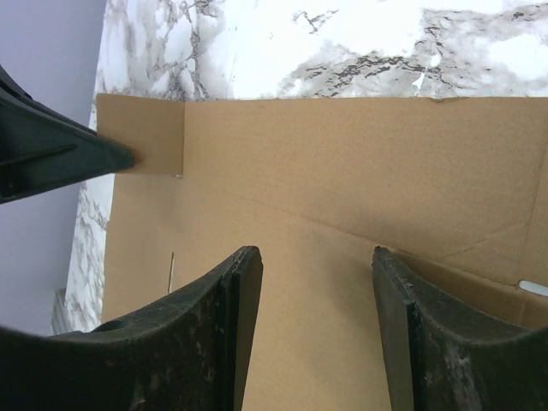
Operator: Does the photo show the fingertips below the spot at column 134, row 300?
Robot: No.
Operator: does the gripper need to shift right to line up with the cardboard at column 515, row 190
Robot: yes
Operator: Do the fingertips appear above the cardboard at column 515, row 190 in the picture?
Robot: No.
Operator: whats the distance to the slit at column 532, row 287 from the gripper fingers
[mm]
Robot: The distance separating the slit at column 532, row 287 from the fingertips is 77 mm.
